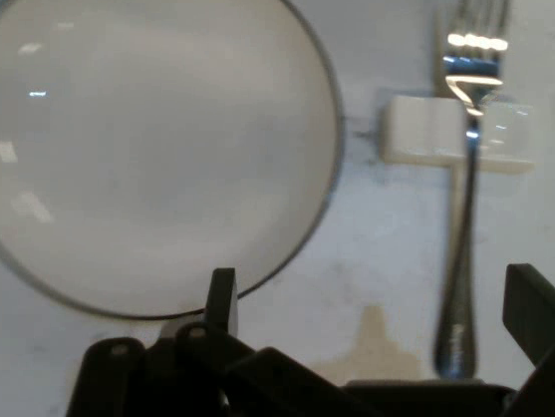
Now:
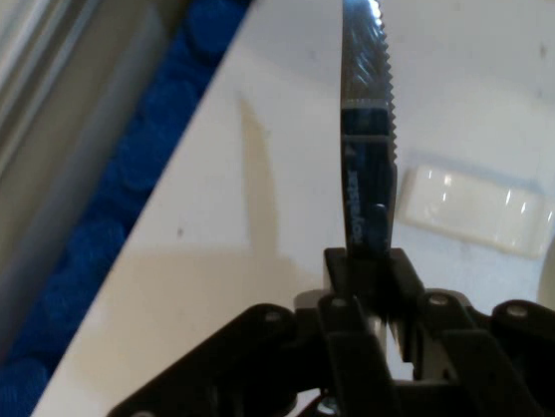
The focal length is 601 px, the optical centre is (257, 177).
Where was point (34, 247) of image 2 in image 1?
out of view
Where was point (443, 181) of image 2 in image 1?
out of view
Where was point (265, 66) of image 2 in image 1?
out of view
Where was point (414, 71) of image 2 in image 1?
out of view
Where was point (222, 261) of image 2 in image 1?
out of view
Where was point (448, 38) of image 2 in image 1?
out of view
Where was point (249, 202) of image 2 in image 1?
out of view
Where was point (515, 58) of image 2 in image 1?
out of view
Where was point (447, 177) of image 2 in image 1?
out of view
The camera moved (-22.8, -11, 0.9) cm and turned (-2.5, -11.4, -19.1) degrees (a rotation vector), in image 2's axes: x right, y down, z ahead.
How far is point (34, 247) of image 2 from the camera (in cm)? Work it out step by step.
In image 1: out of view, so can't triangulate
Estimated depth ≈ 62.6 cm
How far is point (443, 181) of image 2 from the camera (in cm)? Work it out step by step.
In image 1: out of view, so can't triangulate
Estimated depth ≈ 32.8 cm
